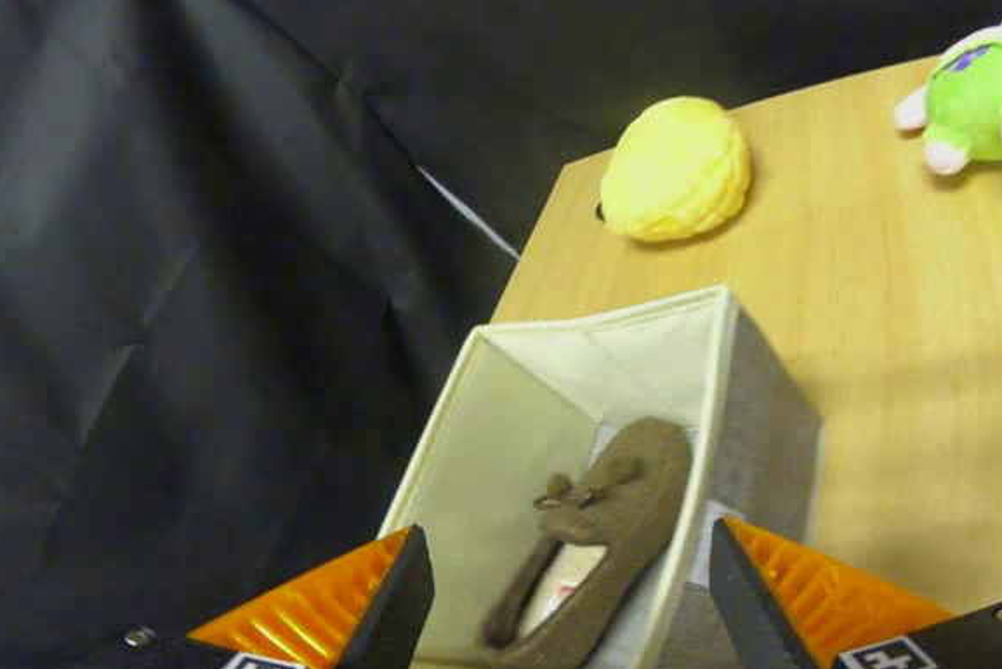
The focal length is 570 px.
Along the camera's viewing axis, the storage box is 39 centimetres out.
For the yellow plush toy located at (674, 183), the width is 14 centimetres.
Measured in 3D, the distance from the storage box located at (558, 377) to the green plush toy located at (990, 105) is 40 centimetres.
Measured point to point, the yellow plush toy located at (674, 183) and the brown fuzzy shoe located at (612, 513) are 33 centimetres apart.
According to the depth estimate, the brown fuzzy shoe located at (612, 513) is 35 centimetres from the camera.
